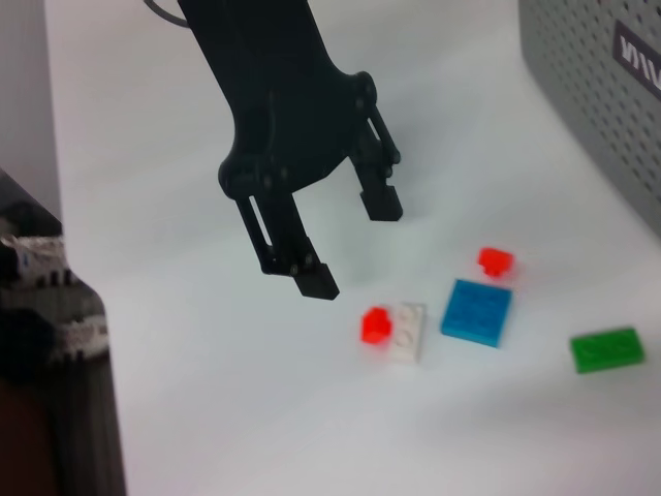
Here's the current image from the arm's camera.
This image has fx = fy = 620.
Q1. Is the small red block at (377, 326) small enough across to fit between gripper fingers set to 3 cm?
A1. Yes.

Q2. With respect to the small red block at (377, 326), what is the relative position of the white block at (410, 331) along the camera's left/right, up/down and forward/back axes? (in centimeters)
A2. Right 2 cm, down 0 cm, forward 0 cm.

